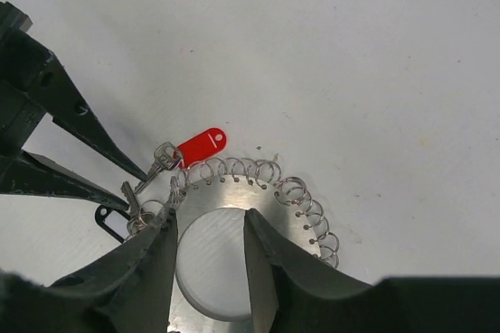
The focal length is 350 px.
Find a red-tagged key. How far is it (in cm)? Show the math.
Position in the image: (203, 146)
Opposite edges: (184, 156), (225, 135)
Size in the image = sqrt((225 - 184)^2 + (156 - 135)^2) = 46 px
Physical size: about 3.9 cm
Distance from the camera = focal length * physical size / size in the image = 350 * 3.9 / 46 = 29.7 cm
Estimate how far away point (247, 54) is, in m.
0.31
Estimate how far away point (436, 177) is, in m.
0.27
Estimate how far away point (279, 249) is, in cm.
9.7
